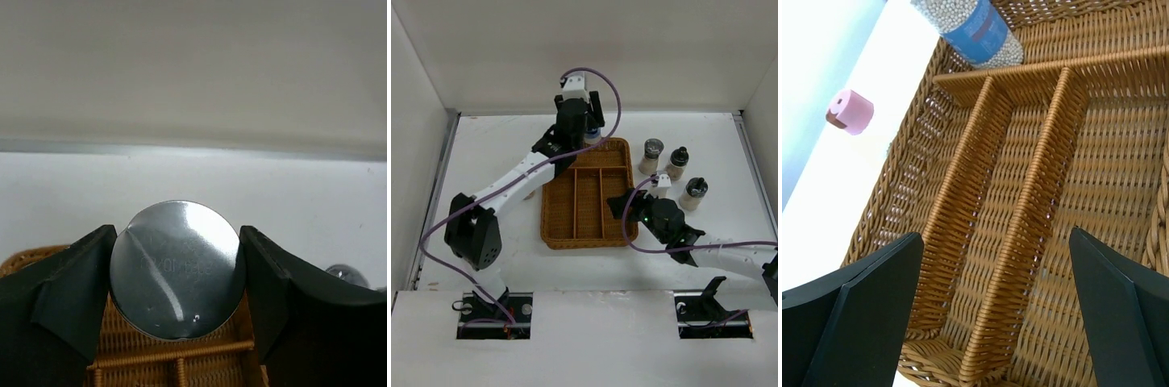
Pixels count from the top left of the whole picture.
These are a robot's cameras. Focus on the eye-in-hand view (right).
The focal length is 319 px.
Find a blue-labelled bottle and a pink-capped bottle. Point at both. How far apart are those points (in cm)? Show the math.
Blue-labelled bottle: pixel (976, 28), depth: about 30.9 cm
Pink-capped bottle: pixel (851, 111), depth: about 36.1 cm
Difference across the image: about 16.3 cm
Depth difference = 36.1 - 30.9 = 5.2 cm
Total distance = sqrt(difference across the image^2 + depth difference^2) = sqrt(16.3^2 + 5.2^2) = 17.1 cm
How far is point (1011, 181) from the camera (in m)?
0.31
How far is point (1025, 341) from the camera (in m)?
0.25
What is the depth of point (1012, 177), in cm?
31.5
